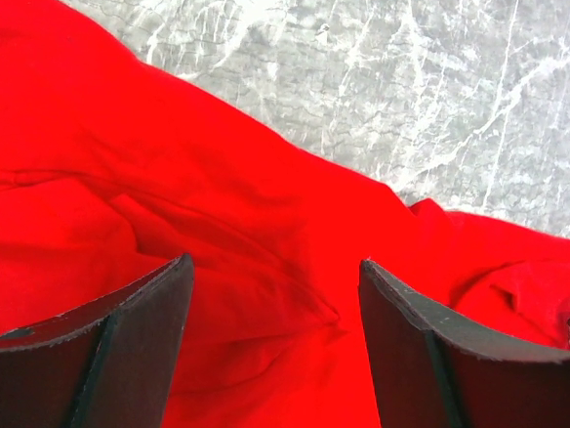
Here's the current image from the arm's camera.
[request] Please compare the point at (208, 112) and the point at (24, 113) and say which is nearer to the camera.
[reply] Comparing the point at (208, 112) and the point at (24, 113), the smaller distance from the camera belongs to the point at (24, 113).
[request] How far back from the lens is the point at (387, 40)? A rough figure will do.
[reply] From the viewpoint of this photo, the point at (387, 40) is 28 centimetres away.
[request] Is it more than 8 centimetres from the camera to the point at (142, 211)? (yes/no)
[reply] yes
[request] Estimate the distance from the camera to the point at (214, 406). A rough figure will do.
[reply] The depth of the point at (214, 406) is 21 centimetres.
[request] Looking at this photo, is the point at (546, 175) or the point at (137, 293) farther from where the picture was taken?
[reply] Given the point at (546, 175) and the point at (137, 293), the farther one from the lens is the point at (546, 175).
